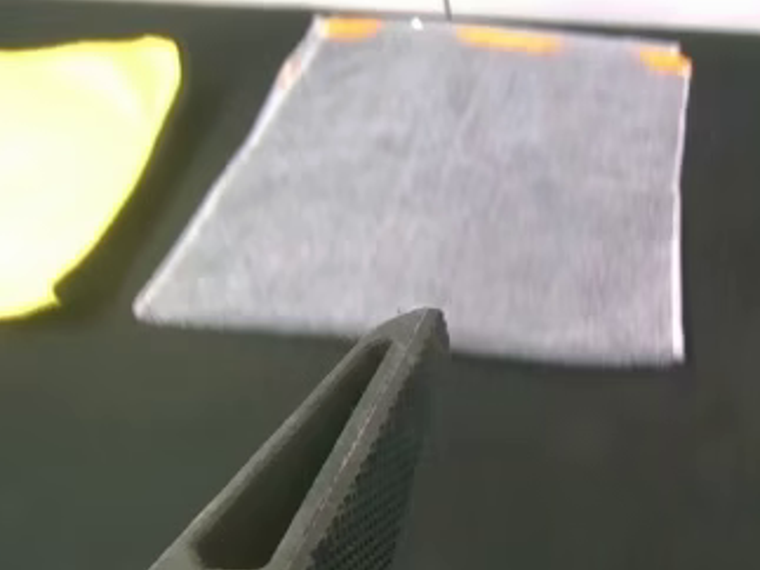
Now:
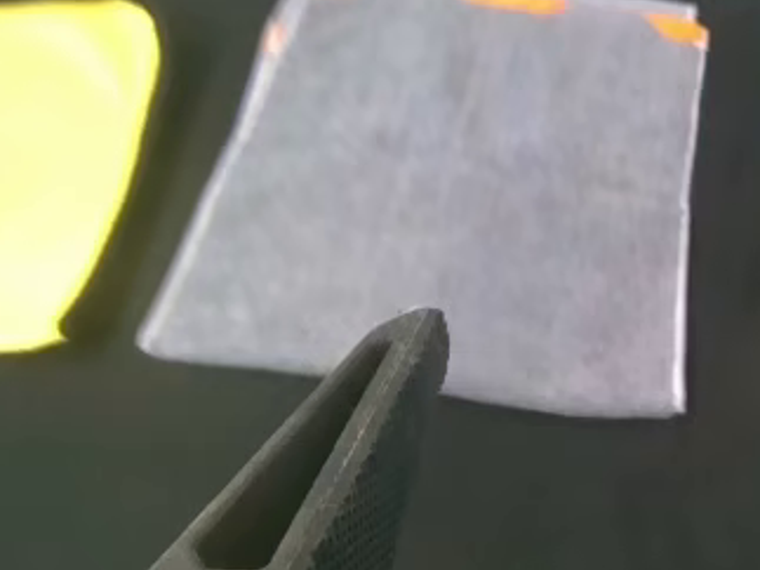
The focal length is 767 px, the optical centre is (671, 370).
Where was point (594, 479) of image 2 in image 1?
[594, 418]
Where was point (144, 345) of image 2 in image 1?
[140, 309]
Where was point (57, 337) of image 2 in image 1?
[52, 301]
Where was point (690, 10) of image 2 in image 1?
[674, 46]
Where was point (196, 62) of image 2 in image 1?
[215, 90]
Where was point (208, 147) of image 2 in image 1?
[220, 152]
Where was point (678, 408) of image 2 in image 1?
[677, 356]
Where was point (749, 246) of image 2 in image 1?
[740, 223]
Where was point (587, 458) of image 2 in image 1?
[586, 399]
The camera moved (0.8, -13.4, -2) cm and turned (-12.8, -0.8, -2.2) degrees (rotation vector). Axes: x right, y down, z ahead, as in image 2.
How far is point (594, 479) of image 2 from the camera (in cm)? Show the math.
Same point in image 1: (594, 418)
Lens distortion: small
Corrected for the turn = (594, 418) rotated by (12.8, 0.8, 2.2) degrees = (606, 243)
Parallax in y = 243 - 479 = -236 px
Pixels from centre = 243 - 370 = -127 px
Depth = (focal length × move down - pixels from centre × move ahead) / parallax = (767 × (-13.4) - (-127) × (-2)) / (-236) = (-10277.8 - 254) / (-236) = -10531.8 / (-236) = 44.6 cm
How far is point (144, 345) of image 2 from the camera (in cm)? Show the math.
Same point in image 1: (140, 309)
Lens distortion: small
Corrected for the turn = (140, 309) rotated by (12.8, 0.8, 2.2) degrees = (137, 111)
Parallax in y = 111 - 345 = -234 px
Pixels from centre = 111 - 370 = -259 px
Depth = (focal length × move down - pixels from centre × move ahead) / parallax = (767 × (-13.4) - (-259) × (-2)) / (-234) = (-10277.8 - 518) / (-234) = -10795.8 / (-234) = 46.1 cm
